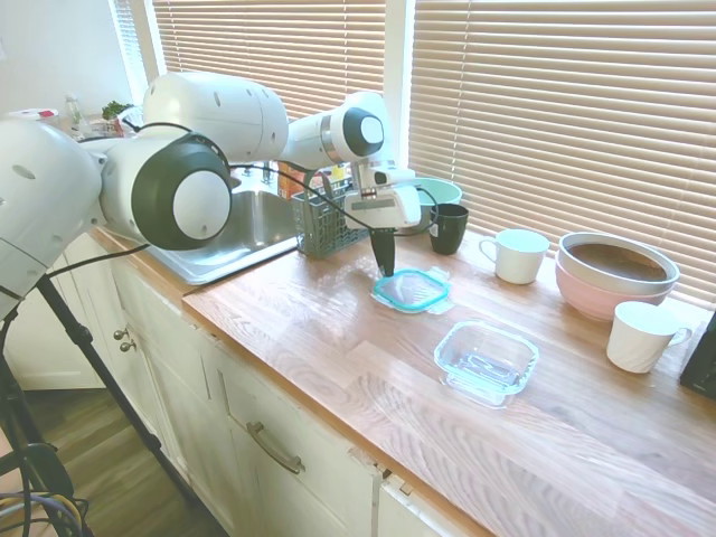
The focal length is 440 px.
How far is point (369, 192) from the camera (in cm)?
83.8
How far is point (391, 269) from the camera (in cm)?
88.3
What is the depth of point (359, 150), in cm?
73.8
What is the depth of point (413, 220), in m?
0.791
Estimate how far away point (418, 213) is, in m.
0.796
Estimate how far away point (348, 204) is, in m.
0.919
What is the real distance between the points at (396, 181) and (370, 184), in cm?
5.5
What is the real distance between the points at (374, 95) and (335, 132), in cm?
13.4
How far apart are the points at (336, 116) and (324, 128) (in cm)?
2.6
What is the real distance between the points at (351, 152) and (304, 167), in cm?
11.1
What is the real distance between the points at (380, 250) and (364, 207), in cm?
9.2
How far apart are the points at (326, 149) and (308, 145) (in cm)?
3.6
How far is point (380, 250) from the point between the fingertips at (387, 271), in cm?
4.8
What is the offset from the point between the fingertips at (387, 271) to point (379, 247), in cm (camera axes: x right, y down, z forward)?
-1.7, -4.7, -1.3
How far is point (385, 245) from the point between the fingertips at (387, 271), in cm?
6.0
